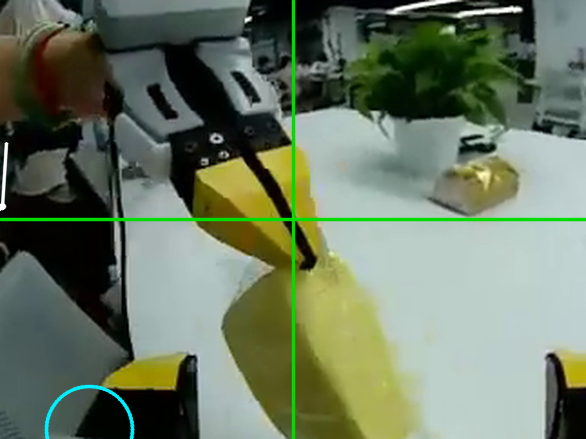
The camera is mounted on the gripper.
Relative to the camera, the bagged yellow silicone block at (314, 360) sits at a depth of 13.3 cm.
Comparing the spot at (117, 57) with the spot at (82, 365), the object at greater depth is the spot at (82, 365).
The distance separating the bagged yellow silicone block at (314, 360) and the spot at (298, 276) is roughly 3.1 cm.
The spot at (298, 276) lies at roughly 13.9 cm from the camera.
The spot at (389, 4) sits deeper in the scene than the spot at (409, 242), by 458.2 cm.
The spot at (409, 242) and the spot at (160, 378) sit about 48.8 cm from each other.
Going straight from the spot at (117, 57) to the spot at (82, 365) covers 28.8 cm.
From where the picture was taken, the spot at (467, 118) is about 69.4 cm away.
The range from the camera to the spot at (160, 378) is 9.8 cm.
